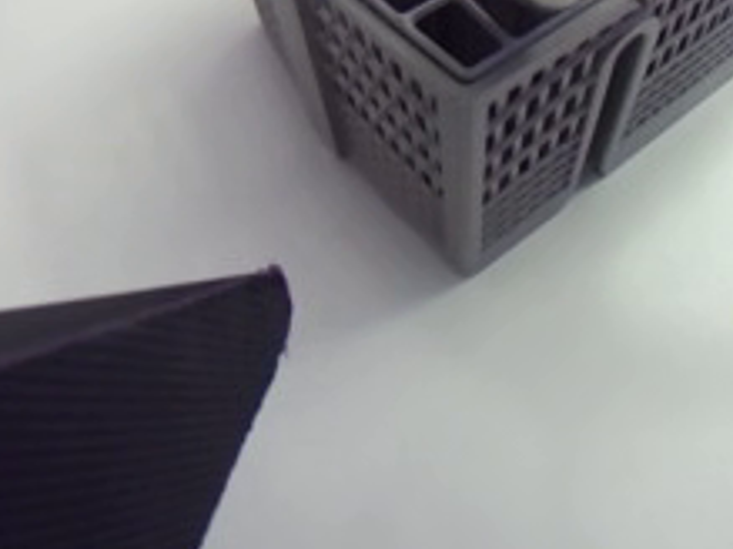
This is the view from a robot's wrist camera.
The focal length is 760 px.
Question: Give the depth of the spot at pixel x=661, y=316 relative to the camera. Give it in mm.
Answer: approx. 243mm

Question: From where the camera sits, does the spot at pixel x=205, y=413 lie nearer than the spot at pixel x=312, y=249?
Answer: yes

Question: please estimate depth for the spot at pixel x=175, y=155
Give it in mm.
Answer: approx. 285mm

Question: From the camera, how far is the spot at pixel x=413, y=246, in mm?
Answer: approx. 263mm

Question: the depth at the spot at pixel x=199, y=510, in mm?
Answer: approx. 89mm

